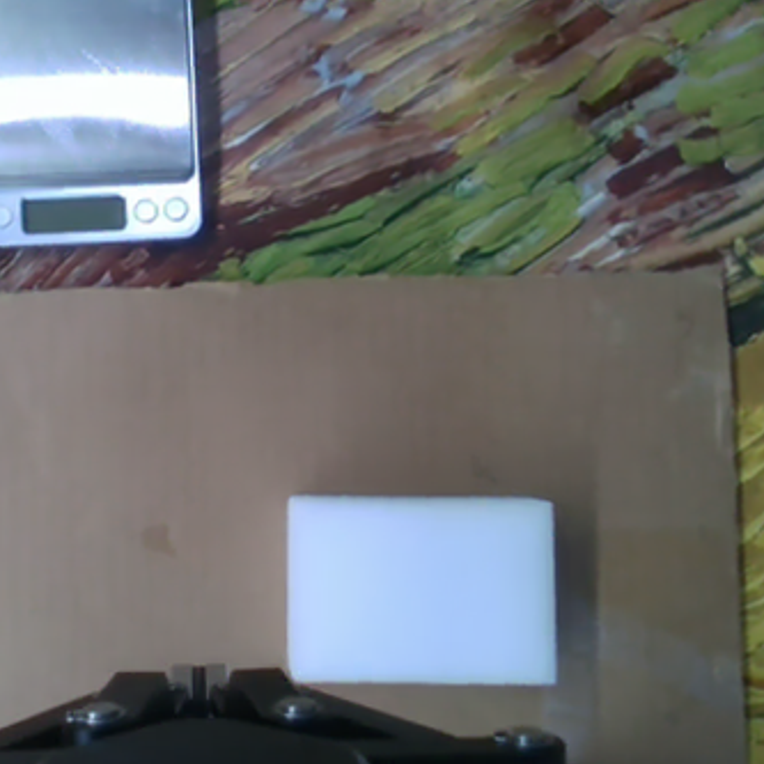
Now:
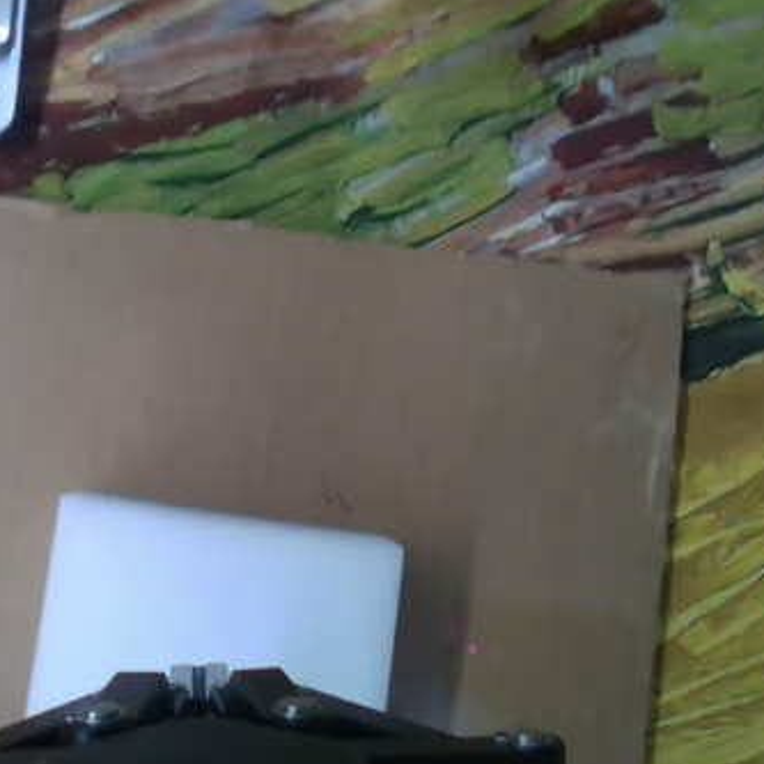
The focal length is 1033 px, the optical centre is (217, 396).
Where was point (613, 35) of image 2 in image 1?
[640, 92]
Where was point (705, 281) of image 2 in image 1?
[736, 268]
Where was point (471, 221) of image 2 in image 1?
[554, 248]
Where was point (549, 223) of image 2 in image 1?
[613, 241]
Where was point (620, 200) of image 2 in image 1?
[664, 216]
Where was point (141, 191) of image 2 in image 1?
[299, 261]
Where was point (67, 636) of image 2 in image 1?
[314, 602]
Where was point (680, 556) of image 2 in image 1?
[746, 478]
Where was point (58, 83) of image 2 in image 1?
[227, 190]
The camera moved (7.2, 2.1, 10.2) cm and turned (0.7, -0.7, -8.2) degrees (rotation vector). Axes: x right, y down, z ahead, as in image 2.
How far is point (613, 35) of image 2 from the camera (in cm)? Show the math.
In image 1: (640, 92)
Lens distortion: small
Without the rotation = (640, 92) rotated by (-0.7, 0.7, 8.2) degrees = (692, 168)
Disparity in y = 168 - 35 = 133 px
Pixels from centre = 168 - 396 = -228 px
Depth = (focal length * move down - pixels from centre * move ahead) / disparity = (1033 * 2.1 - (-228) * 10.2) / 133 = (2169.3 - (-2325.6)) / 133 = 4494.9 / 133 = 33.8 cm
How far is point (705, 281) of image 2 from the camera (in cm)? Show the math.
In image 1: (736, 268)
Lens distortion: small
Without the rotation = (736, 268) rotated by (-0.7, 0.7, 8.2) degrees = (763, 357)
Disparity in y = 357 - 281 = 76 px
Pixels from centre = 357 - 396 = -39 px
Depth = (focal length * move down - pixels from centre * move ahead) / disparity = (1033 * 2.1 - (-39) * 10.2) / 76 = (2169.3 - (-397.8)) / 76 = 2567.1 / 76 = 33.8 cm
